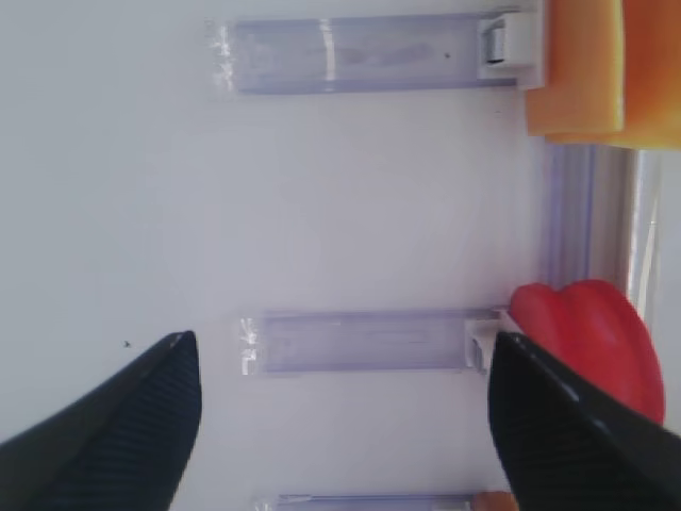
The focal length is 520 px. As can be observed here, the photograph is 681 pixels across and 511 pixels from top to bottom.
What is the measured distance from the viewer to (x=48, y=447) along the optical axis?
7.2cm

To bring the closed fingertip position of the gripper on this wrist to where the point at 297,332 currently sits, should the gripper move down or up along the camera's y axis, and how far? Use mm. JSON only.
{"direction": "down", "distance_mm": 28}

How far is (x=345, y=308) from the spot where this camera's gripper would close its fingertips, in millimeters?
166

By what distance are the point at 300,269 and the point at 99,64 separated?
145 millimetres

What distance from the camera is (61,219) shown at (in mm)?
280

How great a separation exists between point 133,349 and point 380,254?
0.487 ft

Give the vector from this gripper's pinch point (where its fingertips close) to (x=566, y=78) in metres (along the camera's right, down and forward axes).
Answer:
(0.083, -0.086, 0.076)

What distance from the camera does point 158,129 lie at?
0.270m

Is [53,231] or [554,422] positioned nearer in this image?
[554,422]

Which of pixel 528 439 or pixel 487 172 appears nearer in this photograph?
pixel 528 439

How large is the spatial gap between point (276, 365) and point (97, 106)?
6.56 inches

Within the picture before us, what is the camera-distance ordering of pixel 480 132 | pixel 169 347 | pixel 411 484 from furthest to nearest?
pixel 411 484 > pixel 480 132 > pixel 169 347

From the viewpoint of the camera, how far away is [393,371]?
0.294 meters

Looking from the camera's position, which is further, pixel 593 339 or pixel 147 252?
pixel 147 252

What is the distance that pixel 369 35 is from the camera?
0.258 m

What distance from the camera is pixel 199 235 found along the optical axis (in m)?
0.280

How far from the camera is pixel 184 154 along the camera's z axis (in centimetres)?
27.2

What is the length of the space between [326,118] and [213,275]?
104 millimetres

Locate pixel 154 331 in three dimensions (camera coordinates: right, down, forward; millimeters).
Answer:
(-104, 55, 292)

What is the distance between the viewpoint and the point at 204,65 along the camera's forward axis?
263 millimetres

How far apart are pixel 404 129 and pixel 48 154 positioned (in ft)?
0.608

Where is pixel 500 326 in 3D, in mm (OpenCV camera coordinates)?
(82, 49, 271)

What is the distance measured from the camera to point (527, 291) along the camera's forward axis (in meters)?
0.244

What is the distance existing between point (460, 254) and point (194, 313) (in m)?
0.149

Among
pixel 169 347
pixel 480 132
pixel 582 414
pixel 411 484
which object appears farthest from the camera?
pixel 411 484

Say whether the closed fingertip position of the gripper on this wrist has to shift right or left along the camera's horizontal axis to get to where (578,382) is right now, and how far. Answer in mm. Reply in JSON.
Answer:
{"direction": "right", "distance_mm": 41}

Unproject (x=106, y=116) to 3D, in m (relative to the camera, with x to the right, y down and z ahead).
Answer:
(-0.120, -0.059, 0.269)
